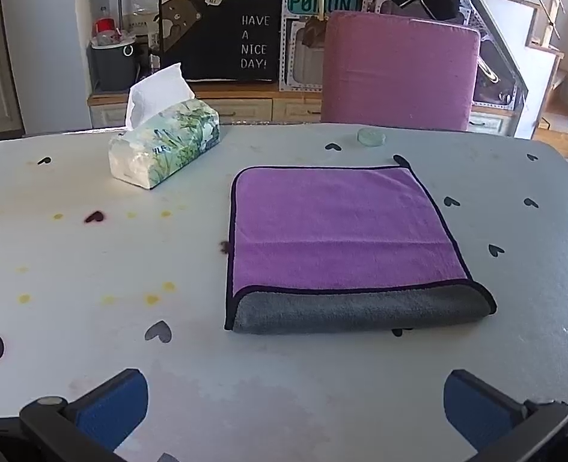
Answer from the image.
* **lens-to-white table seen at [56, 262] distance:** 20.2 inches.
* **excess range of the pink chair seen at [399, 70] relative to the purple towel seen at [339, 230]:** 54.2 inches.
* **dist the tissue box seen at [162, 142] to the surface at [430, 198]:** 16.0 inches.
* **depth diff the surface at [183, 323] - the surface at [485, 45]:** -65.2 inches.
